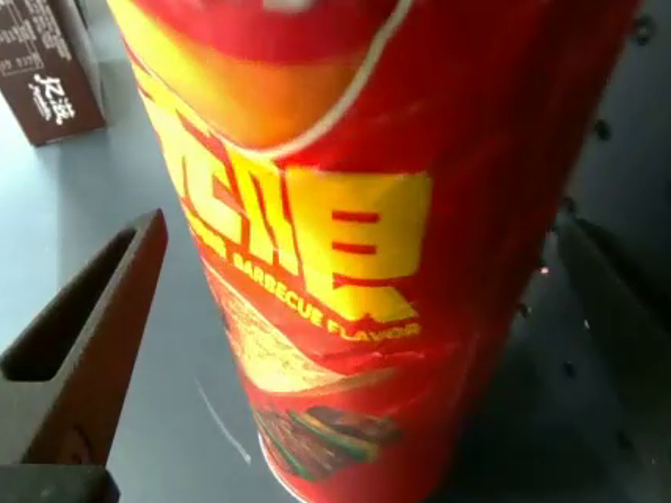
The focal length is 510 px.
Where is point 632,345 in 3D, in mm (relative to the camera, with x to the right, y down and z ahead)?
(54, 17, 94)

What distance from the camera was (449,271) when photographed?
0.258ft

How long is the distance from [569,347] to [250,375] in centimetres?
11.2

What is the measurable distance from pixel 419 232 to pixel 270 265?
2.3 centimetres

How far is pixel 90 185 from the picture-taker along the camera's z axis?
11.57 inches

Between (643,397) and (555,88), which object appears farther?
(643,397)

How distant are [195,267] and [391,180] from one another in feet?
0.67

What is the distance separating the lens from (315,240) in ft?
0.23

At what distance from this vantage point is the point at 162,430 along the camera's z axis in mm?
199

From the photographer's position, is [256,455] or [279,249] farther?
[256,455]

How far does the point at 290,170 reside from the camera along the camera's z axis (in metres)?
0.06

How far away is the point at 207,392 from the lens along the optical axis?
0.685 ft

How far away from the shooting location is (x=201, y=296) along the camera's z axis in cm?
24.2

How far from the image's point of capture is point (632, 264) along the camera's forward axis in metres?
0.10

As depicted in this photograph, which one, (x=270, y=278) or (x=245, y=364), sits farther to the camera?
(x=245, y=364)

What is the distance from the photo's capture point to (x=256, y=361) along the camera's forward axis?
0.346ft

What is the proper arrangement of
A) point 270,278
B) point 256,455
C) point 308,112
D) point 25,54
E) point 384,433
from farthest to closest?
point 25,54
point 256,455
point 384,433
point 270,278
point 308,112

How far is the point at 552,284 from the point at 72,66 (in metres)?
0.26

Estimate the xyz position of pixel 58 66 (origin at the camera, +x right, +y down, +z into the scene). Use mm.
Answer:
(-146, -98, 270)

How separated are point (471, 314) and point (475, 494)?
114 millimetres

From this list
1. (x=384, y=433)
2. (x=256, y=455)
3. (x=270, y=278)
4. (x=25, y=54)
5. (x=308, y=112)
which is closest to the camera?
(x=308, y=112)

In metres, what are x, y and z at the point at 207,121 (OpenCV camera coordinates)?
(-0.016, -0.016, 0.063)

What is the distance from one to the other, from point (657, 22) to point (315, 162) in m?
0.10
